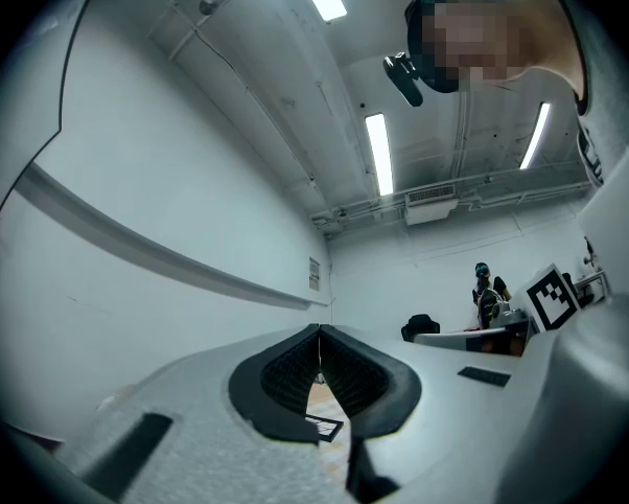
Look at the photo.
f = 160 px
depth reading for point (421, 192): 2.23 m
point (360, 254) z-depth: 3.17 m
depth at point (205, 238): 1.08 m
depth of point (351, 149): 1.97 m
point (305, 280) depth value: 2.35 m
est. distance point (322, 205) to point (224, 299): 2.16 m
